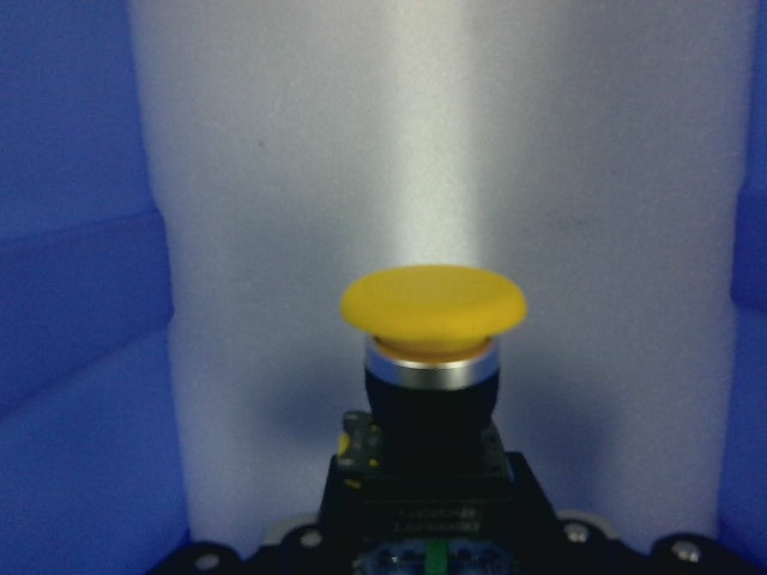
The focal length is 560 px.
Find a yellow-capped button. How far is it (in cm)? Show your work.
Position in the image: (424, 310)
Edges: (340, 309), (525, 309)
Apparent span = 525 − 340 = 185 px
Actual span ≈ 4.1 cm
Depth = focal length × actual span ÷ apparent span = 560 × 4.1 ÷ 185 = 12.4 cm
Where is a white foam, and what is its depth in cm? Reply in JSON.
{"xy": [553, 144], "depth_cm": 16.3}
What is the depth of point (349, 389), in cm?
17.9
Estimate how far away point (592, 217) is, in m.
0.17
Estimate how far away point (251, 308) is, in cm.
17.4
